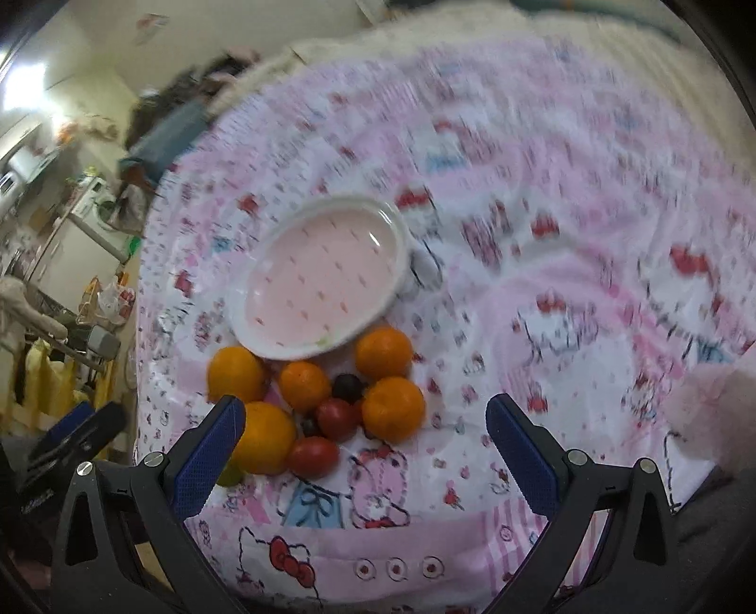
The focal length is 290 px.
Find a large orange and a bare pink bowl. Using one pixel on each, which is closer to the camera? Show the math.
Large orange: at (395, 404), depth: about 18.0 cm
Bare pink bowl: at (331, 267), depth: about 30.2 cm
Depths: 18.0 < 30.2
Answer: large orange
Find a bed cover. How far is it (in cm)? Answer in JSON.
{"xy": [508, 527], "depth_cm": 12.4}
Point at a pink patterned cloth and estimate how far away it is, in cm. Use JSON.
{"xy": [584, 259], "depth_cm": 19.7}
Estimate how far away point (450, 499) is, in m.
0.145
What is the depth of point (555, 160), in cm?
23.8
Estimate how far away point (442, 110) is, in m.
0.354
